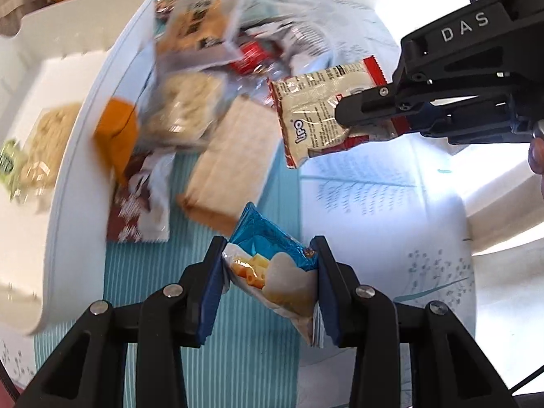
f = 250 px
Q: To approach the brown packet seen at (x=226, y=157) from the side away from the dark snowflake packet seen at (x=139, y=206), do I come in from the right or left, in the camera view?
Options: left | right
A: right
Q: To push the dark snowflake packet seen at (x=139, y=206) toward the brown packet seen at (x=226, y=157), should I put my hand on the right or left side of the dark snowflake packet seen at (x=139, y=206), as seen from the camera?
Options: right | left
A: left
